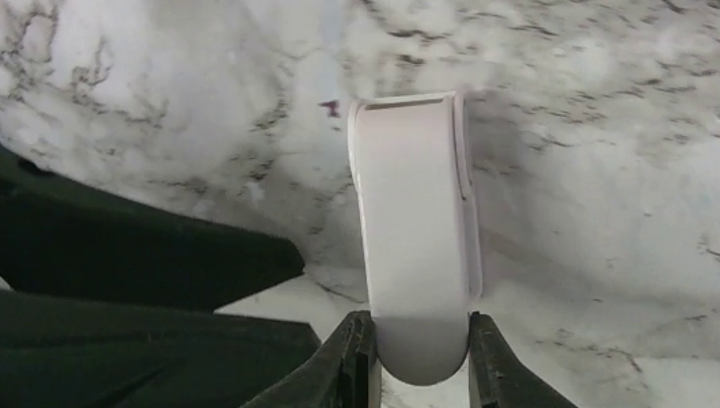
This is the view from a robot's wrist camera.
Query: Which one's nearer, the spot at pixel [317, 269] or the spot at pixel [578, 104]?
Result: spot at pixel [578, 104]
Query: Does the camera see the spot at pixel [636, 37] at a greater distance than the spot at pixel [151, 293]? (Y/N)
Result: N
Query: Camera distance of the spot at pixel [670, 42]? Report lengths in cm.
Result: 12.1
